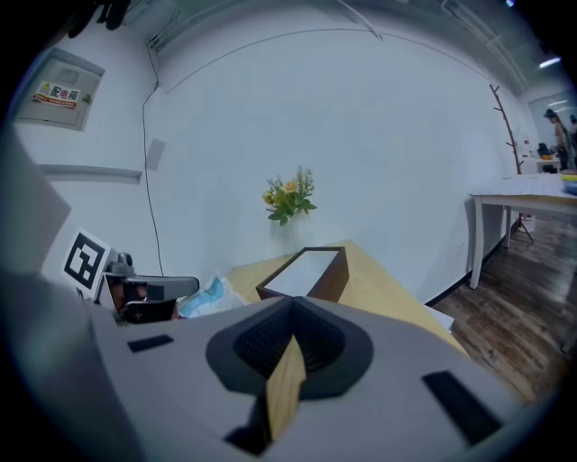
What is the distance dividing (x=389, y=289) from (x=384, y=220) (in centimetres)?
41.6

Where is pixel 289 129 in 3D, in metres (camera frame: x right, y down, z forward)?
(-0.004, -0.462, 0.546)

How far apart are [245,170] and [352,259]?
59.0cm

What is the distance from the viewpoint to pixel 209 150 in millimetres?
592

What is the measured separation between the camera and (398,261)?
58.7 centimetres

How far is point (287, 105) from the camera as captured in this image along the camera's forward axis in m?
0.525

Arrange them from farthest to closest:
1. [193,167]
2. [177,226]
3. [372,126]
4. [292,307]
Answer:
[177,226] → [193,167] → [372,126] → [292,307]

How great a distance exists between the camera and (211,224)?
651mm

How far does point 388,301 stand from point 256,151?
2.360ft

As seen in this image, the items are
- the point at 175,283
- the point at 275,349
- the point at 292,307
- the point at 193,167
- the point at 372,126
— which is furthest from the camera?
the point at 193,167

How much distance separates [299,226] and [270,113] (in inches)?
22.62

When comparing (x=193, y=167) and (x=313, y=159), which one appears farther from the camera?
(x=193, y=167)

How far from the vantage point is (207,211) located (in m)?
0.642

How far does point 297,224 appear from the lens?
0.448 m

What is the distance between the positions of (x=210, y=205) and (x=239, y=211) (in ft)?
0.559

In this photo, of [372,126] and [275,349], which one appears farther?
[372,126]

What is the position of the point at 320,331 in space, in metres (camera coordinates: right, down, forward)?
(0.017, 0.060, 0.068)

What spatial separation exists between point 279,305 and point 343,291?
0.893ft

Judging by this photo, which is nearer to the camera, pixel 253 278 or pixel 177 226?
pixel 253 278

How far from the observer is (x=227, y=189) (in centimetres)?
61.4

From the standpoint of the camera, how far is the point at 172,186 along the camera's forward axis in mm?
643

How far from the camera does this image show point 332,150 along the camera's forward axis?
1.789 feet

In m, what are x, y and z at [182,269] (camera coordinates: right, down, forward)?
(-0.696, 0.256, 0.723)
